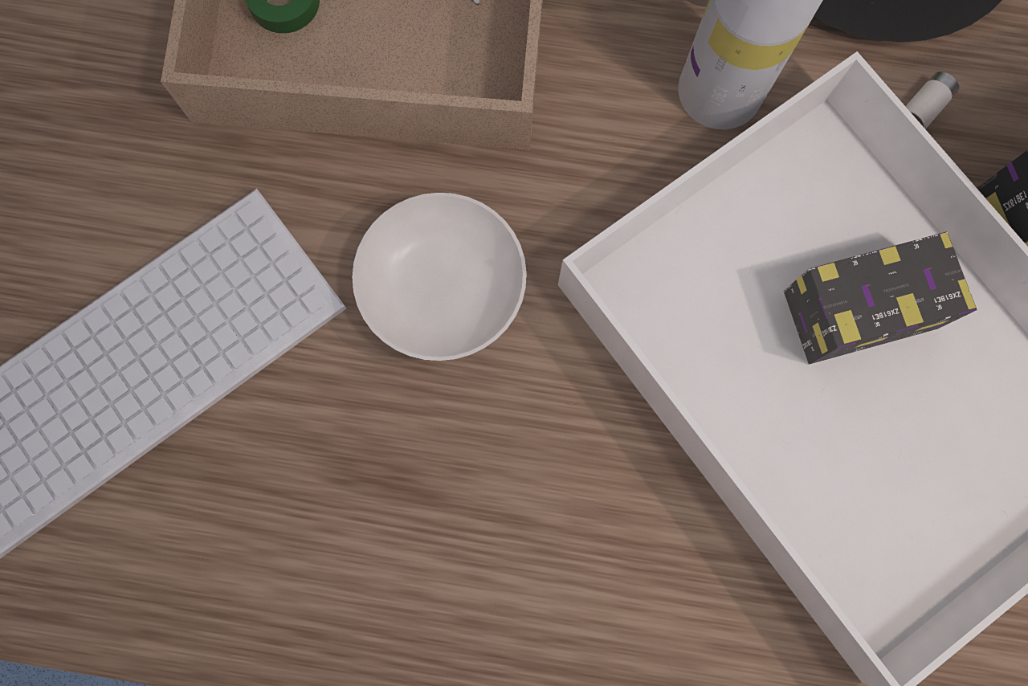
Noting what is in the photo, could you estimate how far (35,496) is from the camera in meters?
0.750

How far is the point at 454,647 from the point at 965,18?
2.290 feet

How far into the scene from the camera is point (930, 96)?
815mm

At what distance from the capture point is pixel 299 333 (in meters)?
0.781

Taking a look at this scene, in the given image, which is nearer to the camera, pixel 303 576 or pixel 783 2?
pixel 783 2

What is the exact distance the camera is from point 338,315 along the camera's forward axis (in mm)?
799

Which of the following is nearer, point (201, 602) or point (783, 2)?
point (783, 2)

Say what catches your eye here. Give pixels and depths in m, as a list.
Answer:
- keyboard (150,360): 0.773 m
- box (879,297): 0.730 m

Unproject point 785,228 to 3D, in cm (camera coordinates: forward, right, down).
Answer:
(81.4, 23.5, -9.9)

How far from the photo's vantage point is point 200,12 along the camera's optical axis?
808 millimetres

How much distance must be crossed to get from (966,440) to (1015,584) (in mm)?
127

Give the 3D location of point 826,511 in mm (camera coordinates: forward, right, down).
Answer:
(766, 254, 137)

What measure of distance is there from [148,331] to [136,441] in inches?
3.58

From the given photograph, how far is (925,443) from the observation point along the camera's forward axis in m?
0.778

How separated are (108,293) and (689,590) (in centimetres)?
53.6

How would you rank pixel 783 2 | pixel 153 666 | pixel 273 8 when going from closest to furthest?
1. pixel 783 2
2. pixel 153 666
3. pixel 273 8

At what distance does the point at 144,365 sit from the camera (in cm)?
77.5

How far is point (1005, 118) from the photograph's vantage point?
2.754ft
